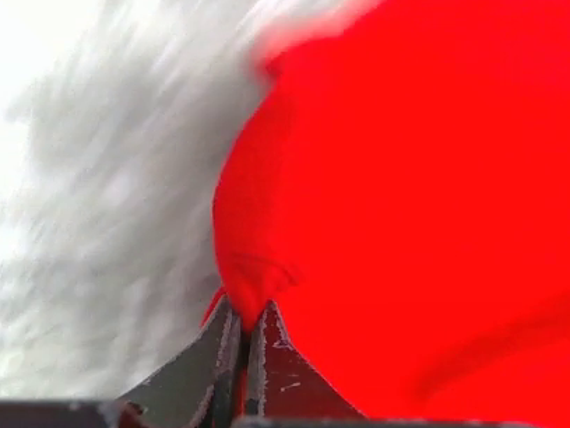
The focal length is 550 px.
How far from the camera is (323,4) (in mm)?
216

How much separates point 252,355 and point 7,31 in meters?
0.139

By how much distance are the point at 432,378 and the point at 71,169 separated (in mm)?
166

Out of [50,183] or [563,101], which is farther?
[563,101]

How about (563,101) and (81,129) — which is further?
(563,101)

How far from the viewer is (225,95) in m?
0.207

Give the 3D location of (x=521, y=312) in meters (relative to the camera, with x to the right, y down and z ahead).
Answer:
(0.103, 0.043, 0.238)

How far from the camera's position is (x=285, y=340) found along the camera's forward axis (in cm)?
10.9

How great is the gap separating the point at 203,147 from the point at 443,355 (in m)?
0.133

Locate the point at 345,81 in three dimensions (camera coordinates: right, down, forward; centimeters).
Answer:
(2.3, -5.1, 21.6)

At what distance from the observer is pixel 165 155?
0.663 feet

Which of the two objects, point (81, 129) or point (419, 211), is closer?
point (81, 129)

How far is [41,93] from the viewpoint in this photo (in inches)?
7.19

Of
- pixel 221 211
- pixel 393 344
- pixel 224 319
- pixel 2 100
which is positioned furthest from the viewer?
pixel 393 344

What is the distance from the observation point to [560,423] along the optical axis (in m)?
0.242

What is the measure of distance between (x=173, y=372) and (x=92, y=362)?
0.428ft

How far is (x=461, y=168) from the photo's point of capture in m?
0.228

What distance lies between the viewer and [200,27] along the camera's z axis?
0.653 ft

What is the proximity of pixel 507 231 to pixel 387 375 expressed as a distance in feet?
0.262

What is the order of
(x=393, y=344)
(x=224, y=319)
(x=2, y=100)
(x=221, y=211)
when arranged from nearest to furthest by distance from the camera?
(x=224, y=319)
(x=2, y=100)
(x=221, y=211)
(x=393, y=344)

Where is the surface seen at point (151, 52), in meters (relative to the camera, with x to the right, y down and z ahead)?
(-0.047, -0.056, 0.194)

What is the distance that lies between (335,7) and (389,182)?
0.071 meters

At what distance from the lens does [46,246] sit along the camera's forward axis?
19.1 cm
